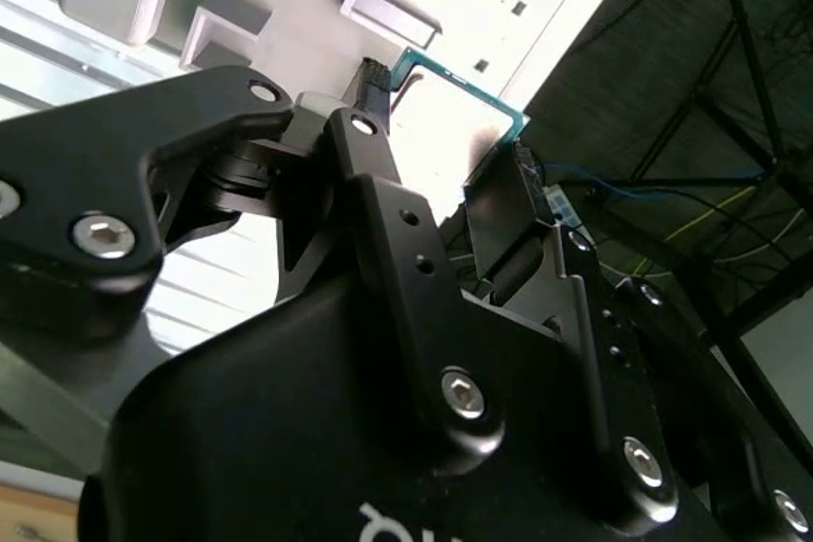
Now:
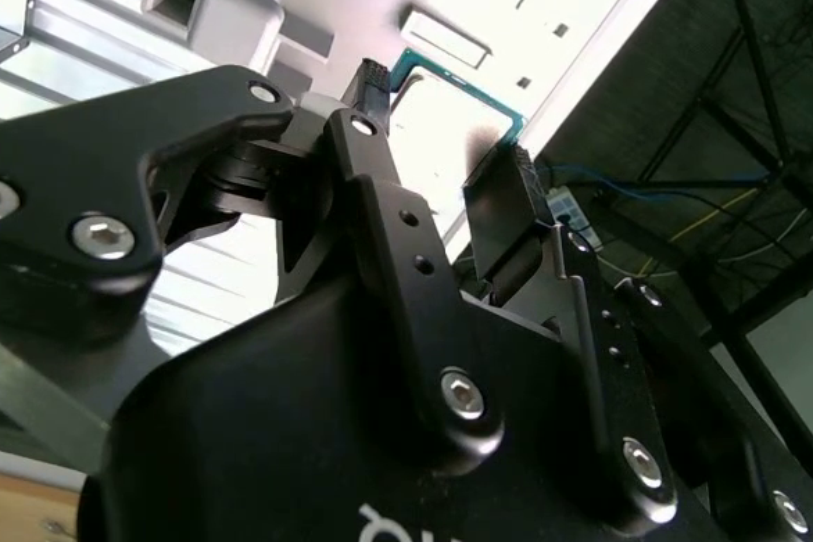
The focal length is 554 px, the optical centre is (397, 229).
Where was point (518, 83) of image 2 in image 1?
[475, 66]
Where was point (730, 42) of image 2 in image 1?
[724, 37]
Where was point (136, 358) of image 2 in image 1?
on the gripper
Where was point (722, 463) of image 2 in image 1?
on the gripper
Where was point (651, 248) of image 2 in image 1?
[645, 248]
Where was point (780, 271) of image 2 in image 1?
[777, 271]
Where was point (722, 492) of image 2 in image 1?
on the gripper
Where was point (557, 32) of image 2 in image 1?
[514, 10]
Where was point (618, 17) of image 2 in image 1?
out of view
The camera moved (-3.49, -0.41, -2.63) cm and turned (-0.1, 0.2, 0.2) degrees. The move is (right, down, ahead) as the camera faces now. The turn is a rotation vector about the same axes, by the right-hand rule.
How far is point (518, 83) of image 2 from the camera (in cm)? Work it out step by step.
Same point in image 1: (475, 66)
Lens distortion: small
With the camera's turn undone = (475, 66) rotated by (0.1, -0.2, -0.2) degrees = (472, 65)
Shift in x = 472 - 518 = -46 px
Pixels from centre = 472 - 397 = 75 px
Depth = (focal length * move right - pixels from centre * move ahead) / shift = (554 * (-3.49) - 75 * (-2.63)) / (-46) = (-1933.46 - (-197.25)) / (-46) = -1736.21 / (-46) = 37.7 cm
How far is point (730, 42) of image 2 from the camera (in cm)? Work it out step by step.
Same point in image 1: (724, 37)
Lens distortion: small
With the camera's turn undone = (724, 37) rotated by (0.1, -0.2, -0.2) degrees = (721, 35)
Shift in x = 721 - 730 = -9 px, too small to triangulate
Depth ~ 116.6 cm
